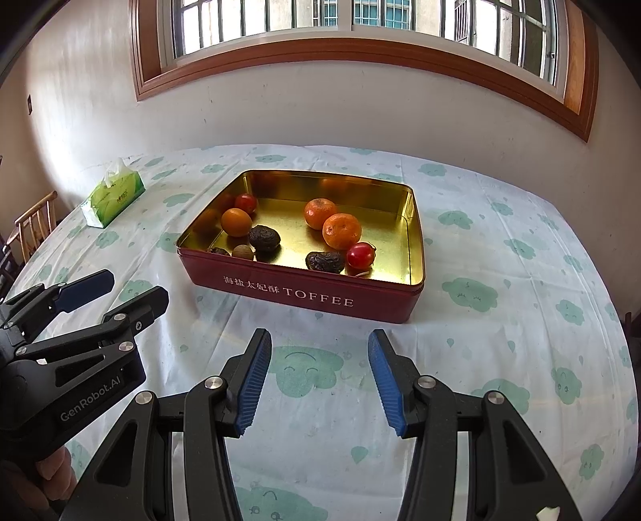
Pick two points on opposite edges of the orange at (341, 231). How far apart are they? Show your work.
True size ≈ 4.2 cm
Endpoints: (322, 231), (361, 231)
Apparent size = 361 - 322 = 39 px
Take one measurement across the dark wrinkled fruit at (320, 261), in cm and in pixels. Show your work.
True size ≈ 3.7 cm
Endpoints: (305, 259), (344, 264)
Apparent size = √((344 - 305)² + (264 - 259)²) = 39 px
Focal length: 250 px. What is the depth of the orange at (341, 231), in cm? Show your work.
Distance from the camera = focal length × true size / apparent size = 250 × 4.2 / 39 = 26.9 cm
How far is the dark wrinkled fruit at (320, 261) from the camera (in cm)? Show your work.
Distance from the camera = focal length × true size / apparent size = 250 × 3.7 / 39 = 23.7 cm
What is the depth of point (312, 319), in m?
0.218
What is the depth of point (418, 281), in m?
0.201
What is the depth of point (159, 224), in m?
0.327
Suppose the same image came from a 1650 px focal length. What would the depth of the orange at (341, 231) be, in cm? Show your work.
Distance from the camera = focal length × true size / apparent size = 1650 × 4.2 / 39 = 177.7 cm
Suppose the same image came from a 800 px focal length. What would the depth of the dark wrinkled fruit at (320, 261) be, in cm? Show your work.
Distance from the camera = focal length × true size / apparent size = 800 × 3.7 / 39 = 75.9 cm
